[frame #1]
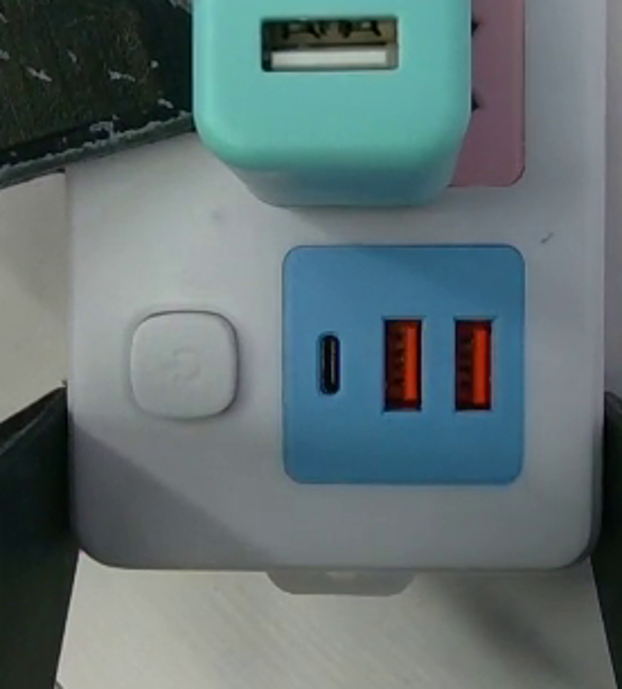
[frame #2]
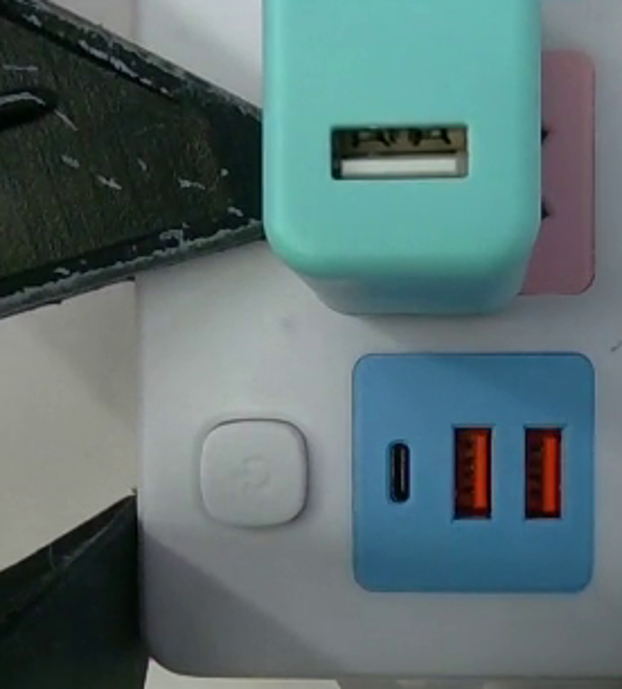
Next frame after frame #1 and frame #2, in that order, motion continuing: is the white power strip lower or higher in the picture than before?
lower
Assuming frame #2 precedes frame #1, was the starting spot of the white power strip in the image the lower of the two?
yes
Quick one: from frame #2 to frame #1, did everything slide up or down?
up
